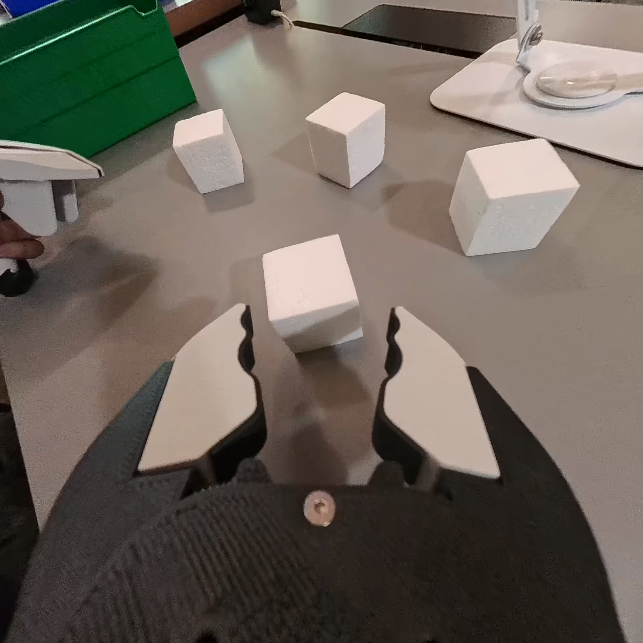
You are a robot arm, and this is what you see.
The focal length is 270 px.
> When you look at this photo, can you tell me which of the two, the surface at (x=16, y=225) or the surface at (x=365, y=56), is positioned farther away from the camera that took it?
Of the surface at (x=16, y=225) and the surface at (x=365, y=56), the one farther from the camera is the surface at (x=365, y=56).
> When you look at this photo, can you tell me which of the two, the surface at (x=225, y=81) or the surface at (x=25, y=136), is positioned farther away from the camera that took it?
Of the surface at (x=225, y=81) and the surface at (x=25, y=136), the one farther from the camera is the surface at (x=225, y=81).
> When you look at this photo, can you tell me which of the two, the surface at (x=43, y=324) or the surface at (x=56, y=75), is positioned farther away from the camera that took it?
Of the surface at (x=43, y=324) and the surface at (x=56, y=75), the one farther from the camera is the surface at (x=56, y=75).
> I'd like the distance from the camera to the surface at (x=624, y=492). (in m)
The surface at (x=624, y=492) appears at a camera distance of 0.125 m.
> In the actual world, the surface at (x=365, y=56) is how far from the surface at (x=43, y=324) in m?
The surface at (x=43, y=324) lies at a distance from the surface at (x=365, y=56) of about 0.503 m.
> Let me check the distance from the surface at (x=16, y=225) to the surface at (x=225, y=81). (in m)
Between the surface at (x=16, y=225) and the surface at (x=225, y=81), the distance is 0.357 m.
